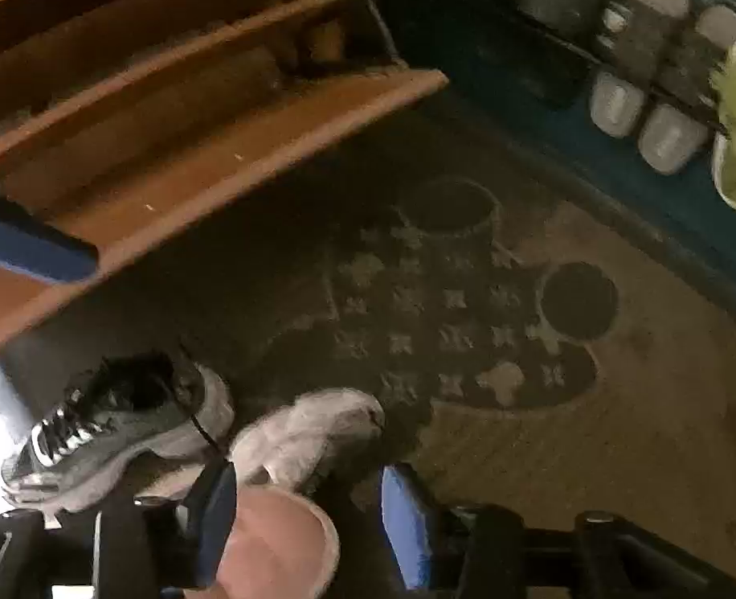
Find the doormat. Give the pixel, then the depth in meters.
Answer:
[582, 417], 0.606 meters

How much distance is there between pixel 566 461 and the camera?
0.575 m

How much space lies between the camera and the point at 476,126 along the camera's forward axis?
35.85 inches

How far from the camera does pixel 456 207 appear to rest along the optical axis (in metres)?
0.797

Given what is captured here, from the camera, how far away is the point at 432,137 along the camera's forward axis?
0.896m

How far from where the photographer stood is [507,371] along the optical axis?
2.100 feet

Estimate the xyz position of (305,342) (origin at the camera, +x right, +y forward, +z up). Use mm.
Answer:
(-68, 656, -47)

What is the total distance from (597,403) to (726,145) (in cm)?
35.8

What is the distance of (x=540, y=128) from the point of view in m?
0.862

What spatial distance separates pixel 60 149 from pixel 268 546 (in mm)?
498

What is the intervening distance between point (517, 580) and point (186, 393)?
1.596ft

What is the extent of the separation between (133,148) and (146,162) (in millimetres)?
66

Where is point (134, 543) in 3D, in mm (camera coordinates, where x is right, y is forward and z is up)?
(-32, 75, -34)

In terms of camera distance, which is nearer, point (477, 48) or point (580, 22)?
point (580, 22)

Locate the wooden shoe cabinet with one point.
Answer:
(156, 145)

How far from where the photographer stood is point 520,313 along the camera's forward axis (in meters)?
0.691

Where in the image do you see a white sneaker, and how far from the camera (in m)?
[311, 430], 0.482 m

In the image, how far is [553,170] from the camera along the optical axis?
85.1 centimetres

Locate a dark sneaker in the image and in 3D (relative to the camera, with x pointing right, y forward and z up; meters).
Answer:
[116, 417], at (-0.219, 0.487, -0.103)

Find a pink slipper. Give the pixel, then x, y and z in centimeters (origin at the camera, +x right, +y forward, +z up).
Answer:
(278,560), at (-5.9, 38.4, -18.0)

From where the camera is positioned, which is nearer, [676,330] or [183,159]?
[183,159]

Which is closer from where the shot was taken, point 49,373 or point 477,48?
point 49,373
